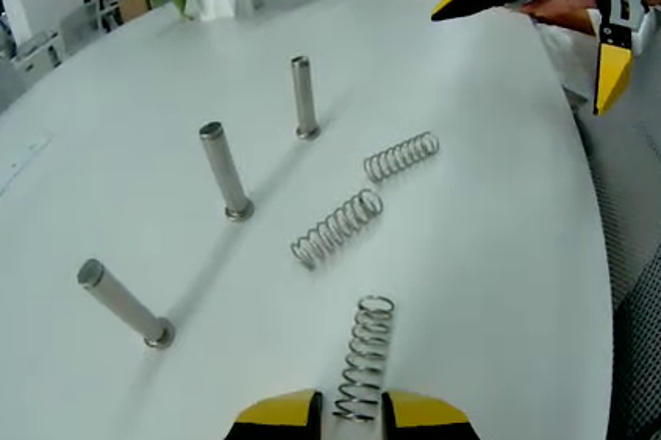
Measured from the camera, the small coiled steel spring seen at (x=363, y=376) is 5.1 in away.
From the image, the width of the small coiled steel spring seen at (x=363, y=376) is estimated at 0.7 in.
